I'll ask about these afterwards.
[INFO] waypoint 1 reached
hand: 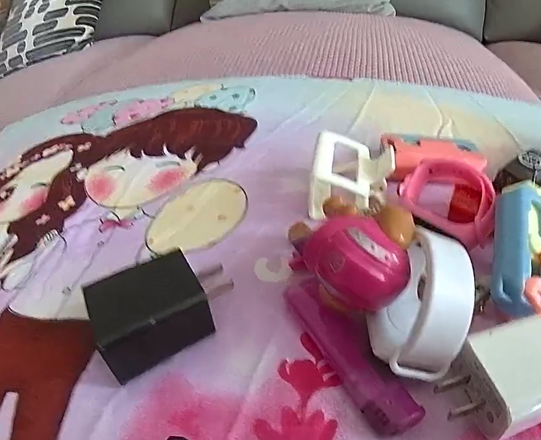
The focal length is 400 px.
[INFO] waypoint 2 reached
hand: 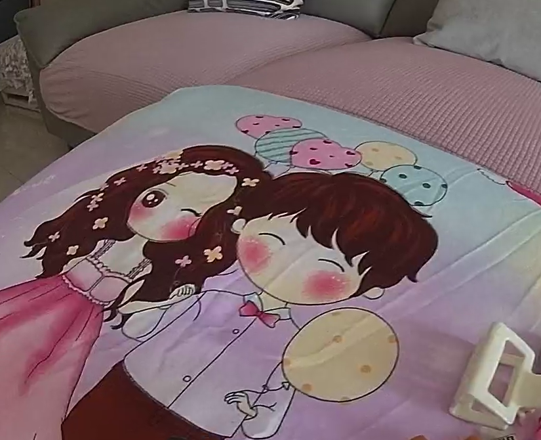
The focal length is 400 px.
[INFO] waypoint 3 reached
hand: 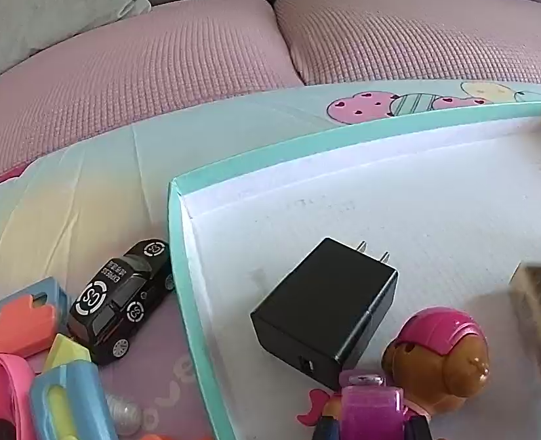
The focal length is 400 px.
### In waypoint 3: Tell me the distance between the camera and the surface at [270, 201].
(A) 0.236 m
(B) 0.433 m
A

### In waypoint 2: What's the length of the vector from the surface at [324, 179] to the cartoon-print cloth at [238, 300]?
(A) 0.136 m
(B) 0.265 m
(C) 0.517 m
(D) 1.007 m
A

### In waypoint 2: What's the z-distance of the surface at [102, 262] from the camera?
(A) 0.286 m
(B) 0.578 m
A

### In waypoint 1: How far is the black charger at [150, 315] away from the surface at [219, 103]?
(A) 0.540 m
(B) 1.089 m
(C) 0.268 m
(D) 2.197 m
C

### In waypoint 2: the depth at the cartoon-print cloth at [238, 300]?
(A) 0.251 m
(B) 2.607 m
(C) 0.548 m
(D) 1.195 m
A

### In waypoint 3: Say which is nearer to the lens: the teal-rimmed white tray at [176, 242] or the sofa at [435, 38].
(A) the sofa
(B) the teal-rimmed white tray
B

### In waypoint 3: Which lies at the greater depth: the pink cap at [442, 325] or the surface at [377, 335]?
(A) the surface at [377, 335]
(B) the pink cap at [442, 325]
A

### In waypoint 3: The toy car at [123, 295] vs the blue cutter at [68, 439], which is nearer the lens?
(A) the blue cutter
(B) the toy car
A

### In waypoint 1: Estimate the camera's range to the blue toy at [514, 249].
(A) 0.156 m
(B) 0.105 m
A

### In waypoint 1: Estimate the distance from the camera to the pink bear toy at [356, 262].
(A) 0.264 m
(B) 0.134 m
B

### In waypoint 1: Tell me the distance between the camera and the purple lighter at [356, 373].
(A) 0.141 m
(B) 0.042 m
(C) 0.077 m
A

